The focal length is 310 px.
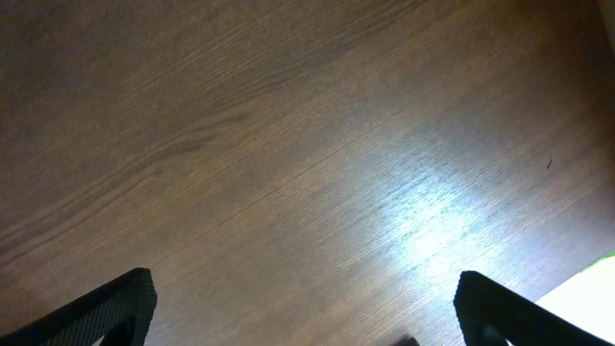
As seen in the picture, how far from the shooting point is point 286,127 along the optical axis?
30.3cm

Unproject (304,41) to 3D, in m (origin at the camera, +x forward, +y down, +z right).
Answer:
(0.292, -0.122, 0.000)

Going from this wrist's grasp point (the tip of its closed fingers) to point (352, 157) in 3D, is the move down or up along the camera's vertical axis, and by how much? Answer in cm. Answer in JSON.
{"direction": "up", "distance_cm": 5.0}

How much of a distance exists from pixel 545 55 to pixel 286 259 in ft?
1.157

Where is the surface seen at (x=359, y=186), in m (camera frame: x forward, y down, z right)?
(0.325, 0.016, 0.057)

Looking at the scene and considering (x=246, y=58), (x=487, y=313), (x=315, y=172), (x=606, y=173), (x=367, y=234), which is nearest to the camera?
(x=487, y=313)

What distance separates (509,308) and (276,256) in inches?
10.63

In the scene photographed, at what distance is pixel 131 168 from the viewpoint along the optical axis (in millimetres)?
287

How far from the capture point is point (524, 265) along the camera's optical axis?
0.375 meters

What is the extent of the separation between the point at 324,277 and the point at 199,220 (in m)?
0.144

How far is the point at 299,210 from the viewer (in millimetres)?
319

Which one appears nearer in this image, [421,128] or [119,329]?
[119,329]

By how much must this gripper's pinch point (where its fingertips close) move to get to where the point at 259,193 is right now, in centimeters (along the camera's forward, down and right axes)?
(21.5, -1.3, -4.4)

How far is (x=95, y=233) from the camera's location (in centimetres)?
29.2

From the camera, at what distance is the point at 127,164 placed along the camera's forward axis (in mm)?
286

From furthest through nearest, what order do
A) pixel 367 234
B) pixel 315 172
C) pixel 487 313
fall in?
pixel 367 234
pixel 315 172
pixel 487 313

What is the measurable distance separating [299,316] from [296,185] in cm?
14.8

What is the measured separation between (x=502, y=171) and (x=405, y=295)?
0.585ft

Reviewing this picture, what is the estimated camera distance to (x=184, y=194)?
299 mm

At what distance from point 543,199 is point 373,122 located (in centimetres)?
23.2

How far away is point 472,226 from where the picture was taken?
355mm

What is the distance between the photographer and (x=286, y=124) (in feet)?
0.993

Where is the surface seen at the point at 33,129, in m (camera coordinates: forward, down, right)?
(0.269, -0.037, -0.237)

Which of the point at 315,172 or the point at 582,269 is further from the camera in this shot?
the point at 582,269

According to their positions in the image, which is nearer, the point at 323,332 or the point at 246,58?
the point at 246,58

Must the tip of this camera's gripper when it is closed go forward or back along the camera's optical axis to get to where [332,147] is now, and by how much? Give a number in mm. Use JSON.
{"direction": "forward", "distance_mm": 219}

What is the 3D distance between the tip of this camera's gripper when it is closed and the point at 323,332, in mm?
293
